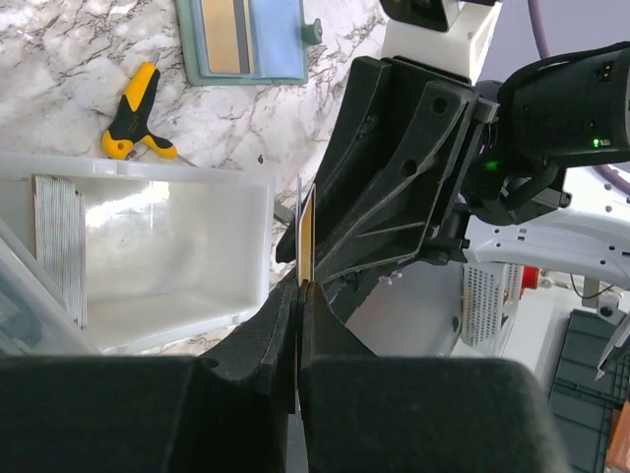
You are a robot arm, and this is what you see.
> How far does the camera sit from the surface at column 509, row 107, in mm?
251 millimetres.
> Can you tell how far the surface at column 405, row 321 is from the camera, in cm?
76.1 centimetres.
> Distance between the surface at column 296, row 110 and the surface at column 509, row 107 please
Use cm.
24.9 centimetres.
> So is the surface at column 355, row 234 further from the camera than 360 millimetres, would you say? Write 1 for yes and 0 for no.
0
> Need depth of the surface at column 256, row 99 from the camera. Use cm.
39.2 centimetres.
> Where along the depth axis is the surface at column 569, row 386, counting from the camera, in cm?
217.4 centimetres.
